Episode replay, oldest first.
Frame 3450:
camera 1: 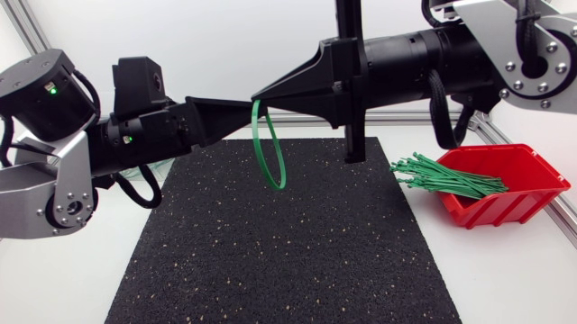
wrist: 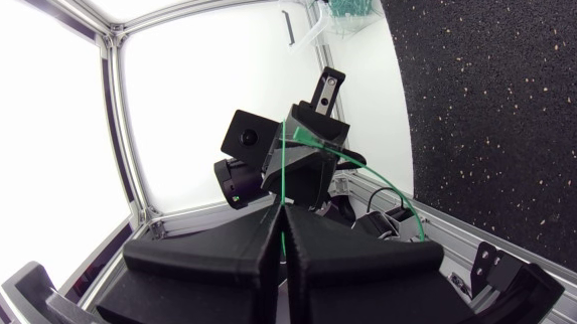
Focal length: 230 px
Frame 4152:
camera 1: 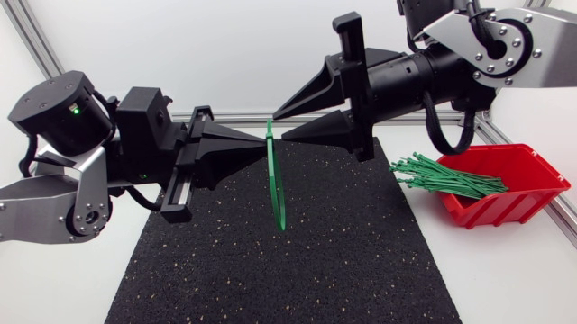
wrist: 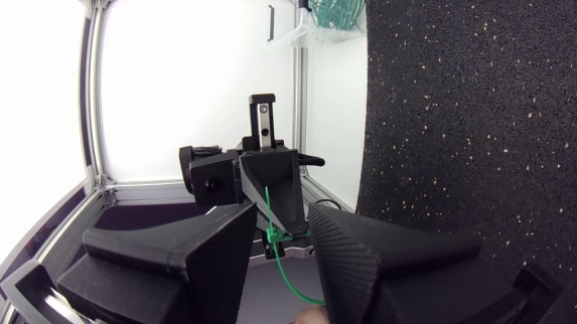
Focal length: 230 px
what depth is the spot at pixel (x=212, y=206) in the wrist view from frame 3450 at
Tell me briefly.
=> 74.3 cm.
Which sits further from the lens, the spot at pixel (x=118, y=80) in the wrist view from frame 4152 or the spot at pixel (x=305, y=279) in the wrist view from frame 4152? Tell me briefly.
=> It would be the spot at pixel (x=305, y=279) in the wrist view from frame 4152.
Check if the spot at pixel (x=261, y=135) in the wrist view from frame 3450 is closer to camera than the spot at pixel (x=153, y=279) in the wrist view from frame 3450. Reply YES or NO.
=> NO
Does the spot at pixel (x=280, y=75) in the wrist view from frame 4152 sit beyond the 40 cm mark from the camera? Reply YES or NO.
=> YES
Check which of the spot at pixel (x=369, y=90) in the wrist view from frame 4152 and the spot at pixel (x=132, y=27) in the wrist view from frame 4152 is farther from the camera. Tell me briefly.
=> The spot at pixel (x=132, y=27) in the wrist view from frame 4152 is more distant.
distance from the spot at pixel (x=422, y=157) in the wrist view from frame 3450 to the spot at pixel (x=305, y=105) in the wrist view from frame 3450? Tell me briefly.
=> Approximately 36.0 cm.
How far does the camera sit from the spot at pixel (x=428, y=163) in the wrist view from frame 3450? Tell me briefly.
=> Maybe 41.1 cm.
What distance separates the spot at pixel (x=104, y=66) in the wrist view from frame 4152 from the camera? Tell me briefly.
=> 54.3 cm, roughly.
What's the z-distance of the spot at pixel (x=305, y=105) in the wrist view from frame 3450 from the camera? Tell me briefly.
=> Maybe 19.3 cm.
